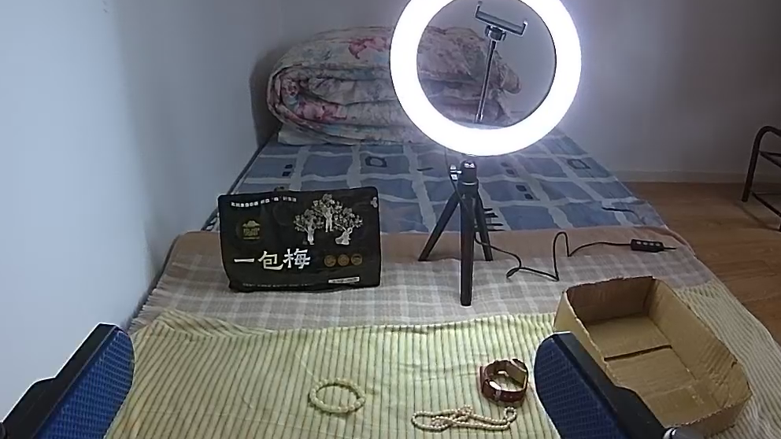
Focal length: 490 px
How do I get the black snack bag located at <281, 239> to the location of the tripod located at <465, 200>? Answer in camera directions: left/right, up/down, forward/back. right by 10.6 in; up by 2.3 in; back by 0.7 in
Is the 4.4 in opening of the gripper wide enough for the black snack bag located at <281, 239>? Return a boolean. false
